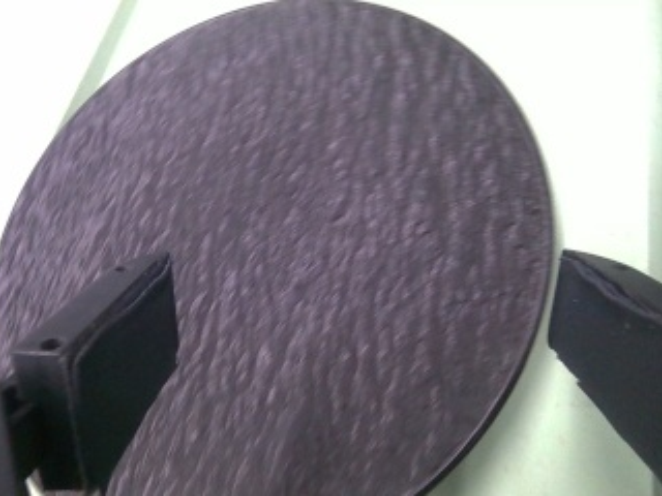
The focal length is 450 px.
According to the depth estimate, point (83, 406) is 0.061 m from the camera.
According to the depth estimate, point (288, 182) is 0.171 m from the camera.
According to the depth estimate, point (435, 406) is 0.131 m from the camera.
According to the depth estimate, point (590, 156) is 0.158 m from the camera.
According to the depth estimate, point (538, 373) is 0.137 m from the camera.
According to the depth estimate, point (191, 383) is 0.149 m from the camera.
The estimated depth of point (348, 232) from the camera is 0.158 m.
